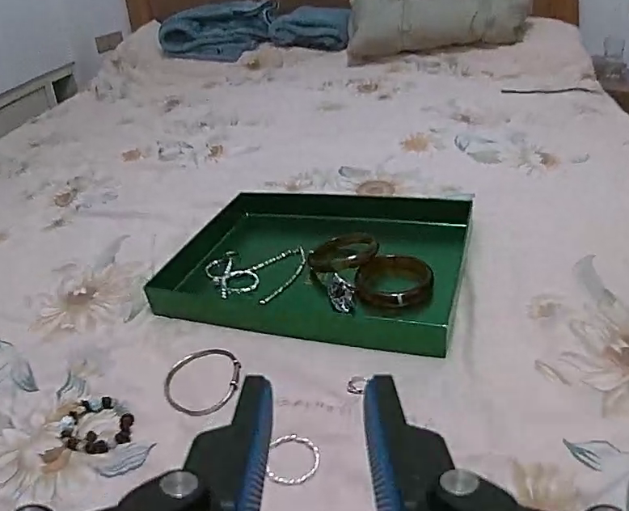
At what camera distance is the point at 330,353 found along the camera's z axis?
16.08 inches

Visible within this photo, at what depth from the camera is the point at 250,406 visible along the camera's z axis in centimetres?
10.6

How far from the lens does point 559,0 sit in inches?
57.28

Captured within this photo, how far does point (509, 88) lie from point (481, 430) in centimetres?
95.5

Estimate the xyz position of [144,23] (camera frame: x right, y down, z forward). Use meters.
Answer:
(-0.749, -1.021, 1.928)

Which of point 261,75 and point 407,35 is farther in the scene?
point 261,75

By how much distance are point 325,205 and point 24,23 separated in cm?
209.4

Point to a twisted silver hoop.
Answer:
(292, 458)

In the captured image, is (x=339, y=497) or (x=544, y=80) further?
(x=544, y=80)

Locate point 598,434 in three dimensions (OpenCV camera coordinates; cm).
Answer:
(19.6, 12.4, 28.7)

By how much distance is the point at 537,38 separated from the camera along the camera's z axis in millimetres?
1250

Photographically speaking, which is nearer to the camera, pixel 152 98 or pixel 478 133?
pixel 478 133

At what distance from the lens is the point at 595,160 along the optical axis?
0.67 meters

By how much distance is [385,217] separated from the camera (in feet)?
1.90

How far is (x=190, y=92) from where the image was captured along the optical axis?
138.4 centimetres

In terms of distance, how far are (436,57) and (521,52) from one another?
243 millimetres

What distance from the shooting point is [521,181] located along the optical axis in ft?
2.08

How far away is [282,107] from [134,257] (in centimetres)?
61.5
